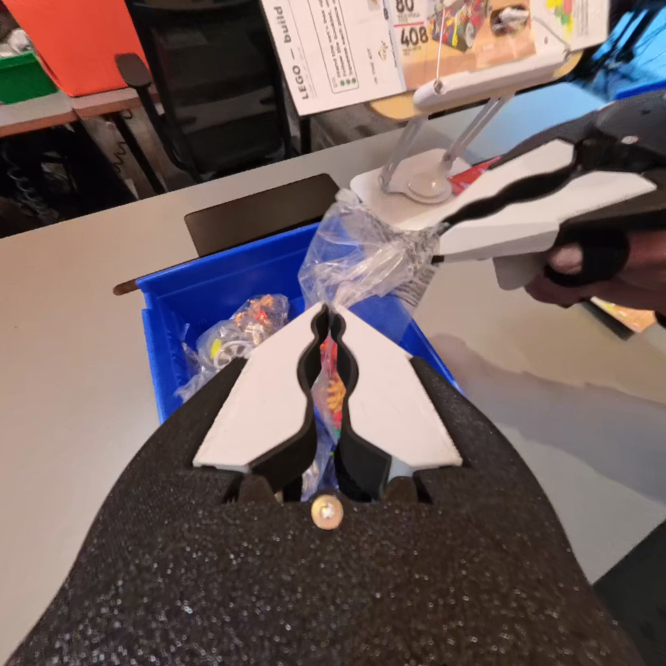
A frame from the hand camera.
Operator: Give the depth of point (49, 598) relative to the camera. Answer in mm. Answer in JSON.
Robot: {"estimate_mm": 233}
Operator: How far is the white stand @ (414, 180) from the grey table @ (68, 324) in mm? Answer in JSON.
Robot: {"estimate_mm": 548}
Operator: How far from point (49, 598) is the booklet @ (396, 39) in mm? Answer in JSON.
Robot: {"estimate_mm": 590}
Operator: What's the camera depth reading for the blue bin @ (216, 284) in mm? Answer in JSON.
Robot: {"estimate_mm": 297}
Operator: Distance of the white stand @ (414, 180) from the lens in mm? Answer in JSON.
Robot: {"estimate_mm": 478}
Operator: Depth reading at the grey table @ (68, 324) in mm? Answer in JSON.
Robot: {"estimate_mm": 349}
